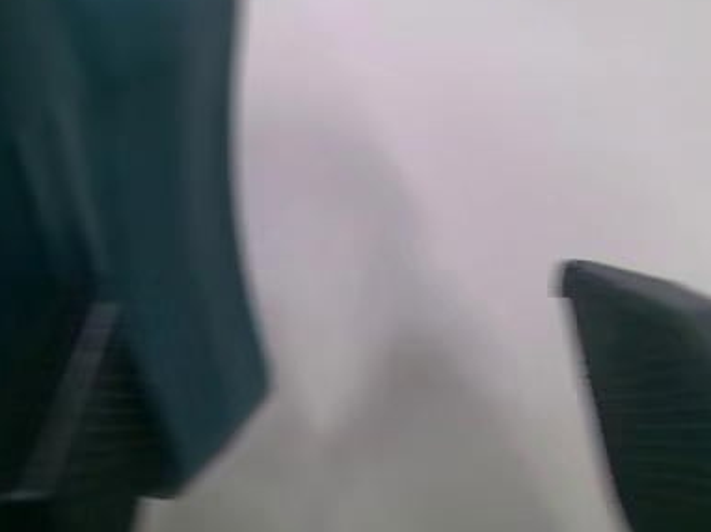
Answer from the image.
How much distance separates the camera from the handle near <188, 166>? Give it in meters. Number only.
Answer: 0.064
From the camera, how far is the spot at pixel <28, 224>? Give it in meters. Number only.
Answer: 0.067
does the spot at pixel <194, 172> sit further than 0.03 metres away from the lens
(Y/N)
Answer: Y
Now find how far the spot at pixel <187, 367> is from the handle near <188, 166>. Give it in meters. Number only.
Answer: 0.022
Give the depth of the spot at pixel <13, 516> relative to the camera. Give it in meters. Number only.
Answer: 0.055
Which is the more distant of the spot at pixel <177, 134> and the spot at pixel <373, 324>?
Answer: spot at pixel <373, 324>
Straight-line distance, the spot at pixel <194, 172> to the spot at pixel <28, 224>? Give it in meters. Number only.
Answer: 0.018
